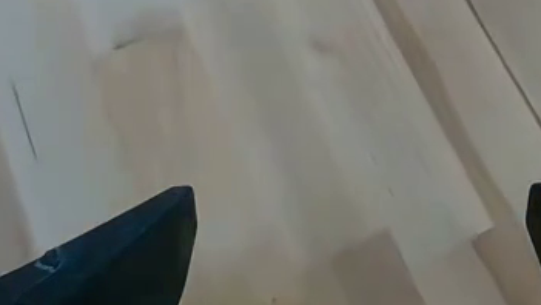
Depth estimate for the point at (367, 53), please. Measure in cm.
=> Approx. 23.3 centimeters.
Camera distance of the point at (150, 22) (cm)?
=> Approx. 23.6 centimeters.
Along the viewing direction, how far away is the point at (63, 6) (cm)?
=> Approx. 23.7 centimeters.
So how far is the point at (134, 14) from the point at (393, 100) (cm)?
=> Approx. 12.6 centimeters.
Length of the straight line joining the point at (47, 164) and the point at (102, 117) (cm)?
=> Approx. 2.9 centimeters.
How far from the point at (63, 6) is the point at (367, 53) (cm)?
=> Approx. 14.1 centimeters.
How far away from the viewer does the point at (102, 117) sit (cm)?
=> Approx. 22.5 centimeters.
